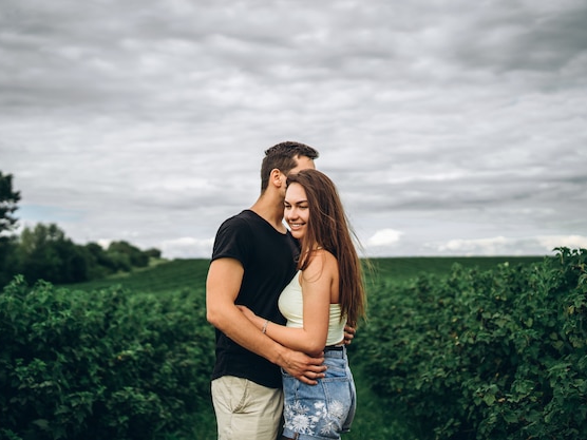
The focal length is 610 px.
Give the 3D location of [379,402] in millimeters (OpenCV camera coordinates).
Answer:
(1551, 3295, 11060)

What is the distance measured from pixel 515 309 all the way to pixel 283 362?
11.1 ft

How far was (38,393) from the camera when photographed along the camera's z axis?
5387 millimetres

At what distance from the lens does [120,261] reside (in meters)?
68.1

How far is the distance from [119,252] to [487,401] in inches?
2704

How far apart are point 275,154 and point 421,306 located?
7.25m

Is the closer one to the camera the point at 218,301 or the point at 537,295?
the point at 218,301

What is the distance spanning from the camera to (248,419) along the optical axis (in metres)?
3.43

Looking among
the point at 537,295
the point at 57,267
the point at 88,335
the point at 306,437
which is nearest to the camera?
the point at 306,437

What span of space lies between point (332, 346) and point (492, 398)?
251cm

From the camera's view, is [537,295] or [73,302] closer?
[537,295]

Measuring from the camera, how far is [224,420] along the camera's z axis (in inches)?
137

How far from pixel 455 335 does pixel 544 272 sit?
73.6 inches

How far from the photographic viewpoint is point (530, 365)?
514cm

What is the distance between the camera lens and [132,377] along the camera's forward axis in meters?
7.68

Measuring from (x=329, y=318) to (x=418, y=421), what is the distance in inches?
233

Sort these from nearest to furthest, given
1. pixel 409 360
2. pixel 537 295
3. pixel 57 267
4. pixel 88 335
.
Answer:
1. pixel 537 295
2. pixel 88 335
3. pixel 409 360
4. pixel 57 267

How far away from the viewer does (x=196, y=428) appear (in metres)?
9.02

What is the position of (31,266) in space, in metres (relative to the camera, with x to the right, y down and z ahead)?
(-25.64, 4.54, 59.31)

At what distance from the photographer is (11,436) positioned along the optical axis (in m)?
4.97

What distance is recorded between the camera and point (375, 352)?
11.7m

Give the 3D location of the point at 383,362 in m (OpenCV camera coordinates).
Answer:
(1.62, 2.56, 11.01)

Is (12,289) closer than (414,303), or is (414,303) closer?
(12,289)
